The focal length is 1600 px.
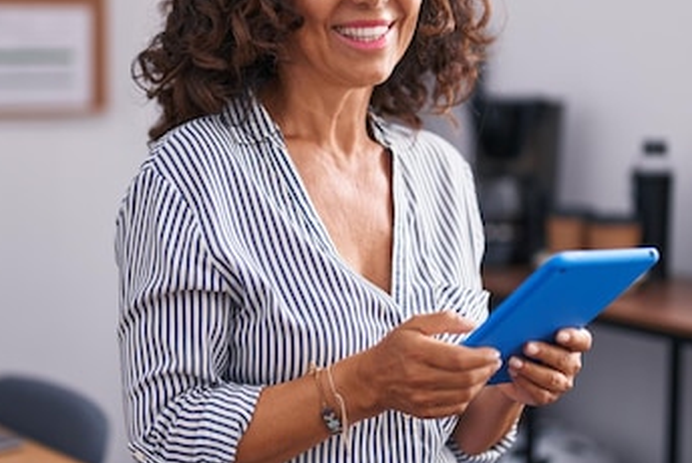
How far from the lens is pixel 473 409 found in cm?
191

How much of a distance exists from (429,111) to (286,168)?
374 mm

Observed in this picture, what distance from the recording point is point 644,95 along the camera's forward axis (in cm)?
405

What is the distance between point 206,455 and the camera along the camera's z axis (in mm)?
1639

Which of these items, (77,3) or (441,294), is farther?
(77,3)

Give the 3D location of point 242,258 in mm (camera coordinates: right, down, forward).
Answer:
(-110, 29, 1704)

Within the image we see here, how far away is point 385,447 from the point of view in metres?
1.76

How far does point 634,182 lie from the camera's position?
3.83 meters

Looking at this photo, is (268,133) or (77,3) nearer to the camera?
(268,133)

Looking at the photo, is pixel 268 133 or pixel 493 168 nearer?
pixel 268 133

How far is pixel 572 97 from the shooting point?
167 inches

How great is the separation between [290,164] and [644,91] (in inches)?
94.6

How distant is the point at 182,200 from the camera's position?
1719 millimetres

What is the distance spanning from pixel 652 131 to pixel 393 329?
2.43 meters

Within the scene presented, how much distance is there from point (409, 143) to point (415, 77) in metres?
0.11

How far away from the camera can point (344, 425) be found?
1645 millimetres

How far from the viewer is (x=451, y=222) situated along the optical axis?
6.40ft

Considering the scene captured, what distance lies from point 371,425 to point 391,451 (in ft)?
0.12

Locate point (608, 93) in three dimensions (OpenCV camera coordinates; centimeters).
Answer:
(68, -36, 415)

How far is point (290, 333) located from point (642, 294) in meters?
2.06

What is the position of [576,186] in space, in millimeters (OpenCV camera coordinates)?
(609, -120, 4263)
